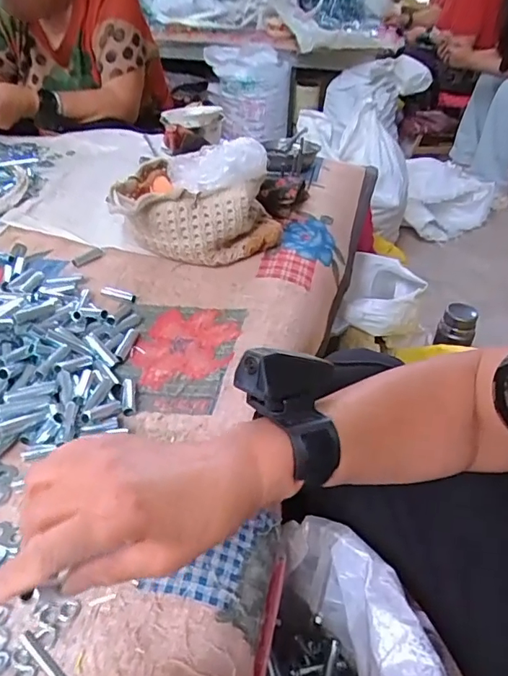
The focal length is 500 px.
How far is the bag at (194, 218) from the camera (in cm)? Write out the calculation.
Opposite edges: (106, 200), (283, 228)
Actual size ≈ 23.7 cm
Size in pixels = √((283 − 106)² + (228 − 200)²) = 179 px
Depth = focal length × actual size / size in pixels = 500 × 23.7 / 179 = 66.2 cm
